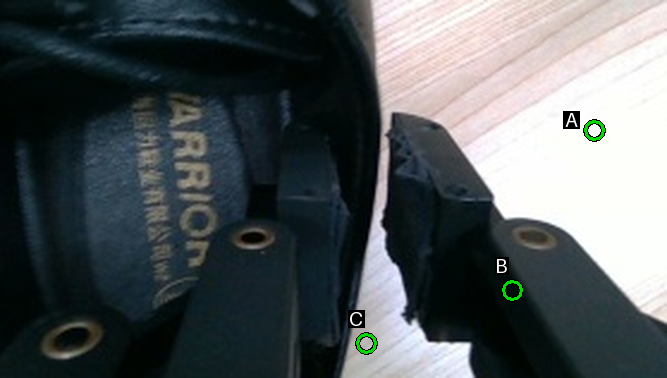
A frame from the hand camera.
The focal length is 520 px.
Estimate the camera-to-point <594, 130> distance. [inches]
7.3
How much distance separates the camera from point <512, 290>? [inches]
2.7
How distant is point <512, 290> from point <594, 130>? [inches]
5.5
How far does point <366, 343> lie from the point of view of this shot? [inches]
7.4
